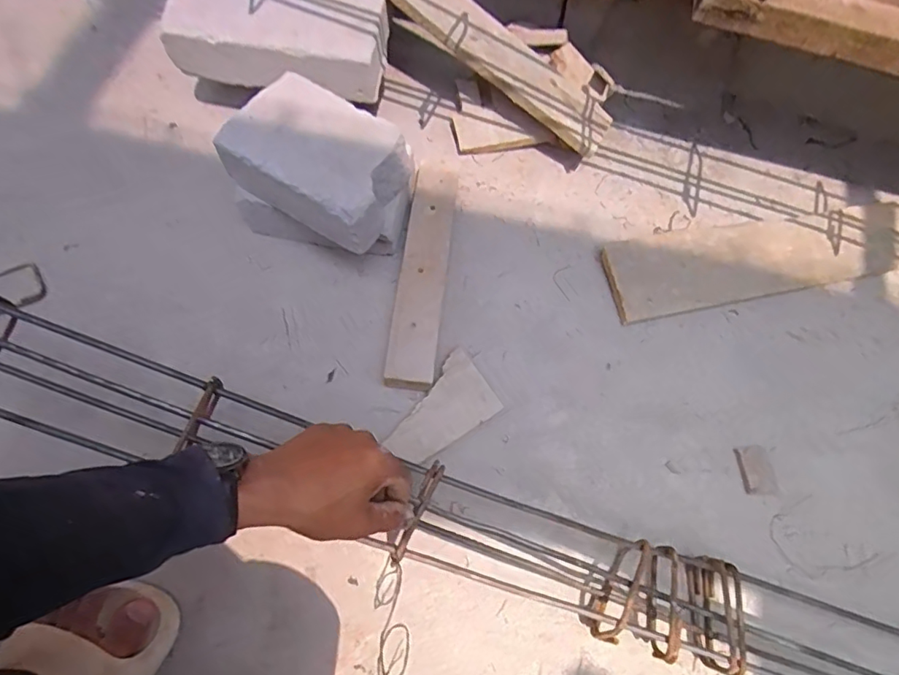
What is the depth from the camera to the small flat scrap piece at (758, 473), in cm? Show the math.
Edges: (749, 445), (763, 494)
Real size across the line of sight ≈ 6.0 cm
Size in the image = √((763 - 749)² + (494 - 445)²) = 51 px
Focal length ≈ 550 px
Depth = focal length × real size / size in the image = 550 × 6.0 / 51 = 64.7 cm
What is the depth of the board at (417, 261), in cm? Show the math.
Edges: (436, 162), (407, 388)
Real size across the line of sight ≈ 28.3 cm
Size in the image = √((436 - 407)² + (388 - 162)²) = 228 px
Depth = focal length × real size / size in the image = 550 × 28.3 / 228 = 68.3 cm
